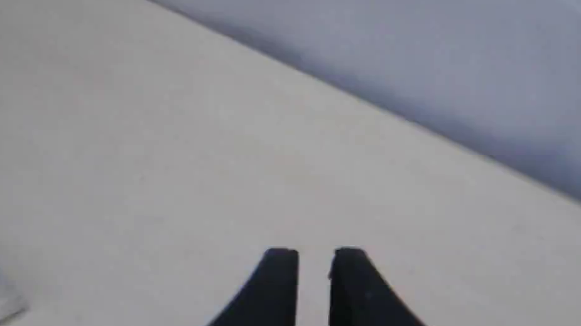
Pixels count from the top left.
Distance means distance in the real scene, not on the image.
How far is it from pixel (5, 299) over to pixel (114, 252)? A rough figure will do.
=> 7 cm
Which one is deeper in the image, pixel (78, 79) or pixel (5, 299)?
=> Pixel (78, 79)
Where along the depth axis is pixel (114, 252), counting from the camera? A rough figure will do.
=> 40 cm
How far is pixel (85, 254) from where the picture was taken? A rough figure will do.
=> 40 cm
